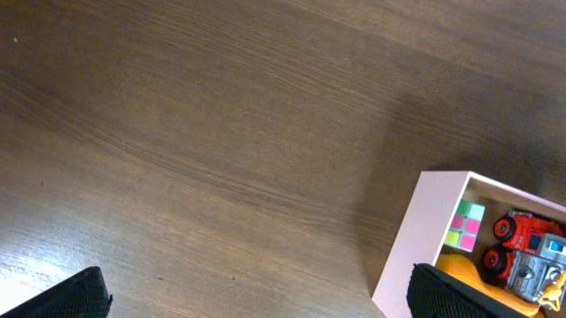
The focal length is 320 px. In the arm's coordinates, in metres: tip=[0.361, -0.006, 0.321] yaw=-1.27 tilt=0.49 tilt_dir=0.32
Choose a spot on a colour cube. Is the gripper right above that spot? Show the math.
Colour cube: pixel (463, 231)
Going straight down, the gripper lands at: (262, 203)
Error right in the picture: about 0.235 m
Error up in the picture: about -0.026 m
Picture right, in the arm's axes = (cos(yaw), sin(yaw)) = (cos(-1.27), sin(-1.27)) = (0.296, -0.955)
Picture up, in the arm's axes = (-sin(yaw), cos(yaw)) = (0.955, 0.296)
Move = error right * picture right + error up * picture up = 0.235 * (0.296, -0.955) + (-0.026) * (0.955, 0.296) = (0.045, -0.232) m
Target = tip + move = (0.361, -0.006) + (0.045, -0.232) = (0.406, -0.238) m
Length of the move = sqrt(0.045^2 + (-0.232)^2) = 0.236 m
Lined up (within 0.02 m)? 0.236 >= 0.02, so no
